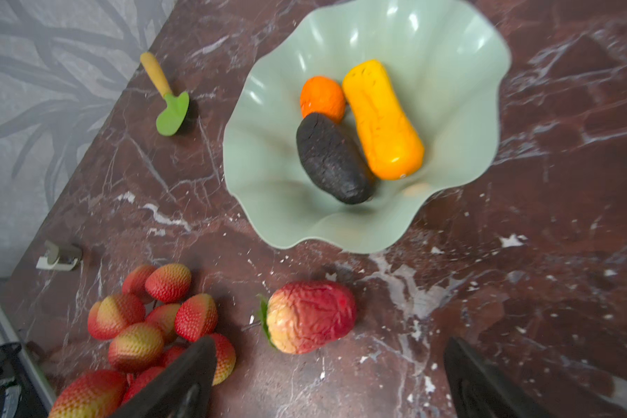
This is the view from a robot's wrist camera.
Suppose the image is rotated so its left edge becomes the top edge. Would the red strawberry at [89, 400] be above or below the dark avocado at [332, 161]?
Answer: above
Is the gripper's horizontal pixel coordinate smaller or larger than the green shovel at [171, 117]'s, when x is measured from the left edge of the camera image?
Answer: larger
In a mirrored copy of the camera image, which side of the dark avocado at [332, 161] would the green shovel at [171, 117] appear on: right or left?
Answer: right
An arm moving in from the image's right side grabs the first object it reaches horizontally. Which is it, the small orange ball at [323, 98] or the red strawberry at [89, 400]?
Answer: the small orange ball
Scrolling through this picture from its upper end, which of the red strawberry at [89, 400] or the dark avocado at [332, 161] do you come across first?
Answer: the dark avocado
